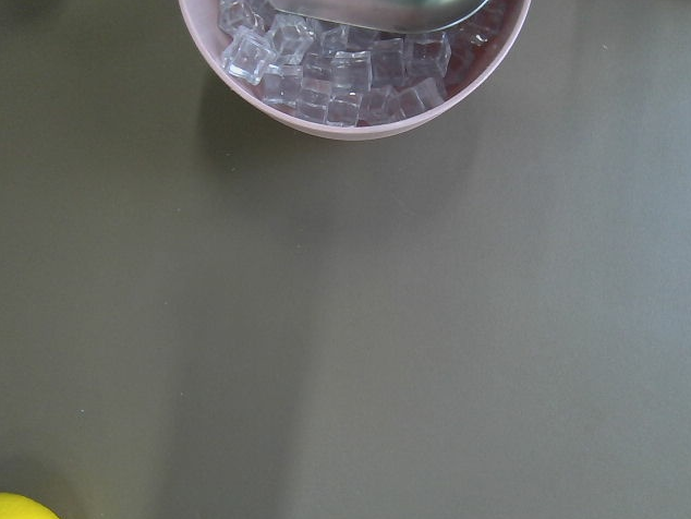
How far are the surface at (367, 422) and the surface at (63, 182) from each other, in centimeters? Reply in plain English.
A string stretched from the surface at (367, 422) to the surface at (63, 182) would measure 28.2 cm.

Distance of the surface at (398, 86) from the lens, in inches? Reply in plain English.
The z-distance from the camera to the surface at (398, 86) is 12.3 in.

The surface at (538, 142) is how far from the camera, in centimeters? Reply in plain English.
The z-distance from the camera to the surface at (538, 142) is 36.6 cm.

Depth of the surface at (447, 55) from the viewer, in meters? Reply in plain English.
The distance from the camera to the surface at (447, 55) is 0.308 m.

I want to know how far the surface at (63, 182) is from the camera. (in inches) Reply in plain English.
The surface at (63, 182) is at a depth of 14.6 in.

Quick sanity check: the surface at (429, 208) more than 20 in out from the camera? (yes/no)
No.

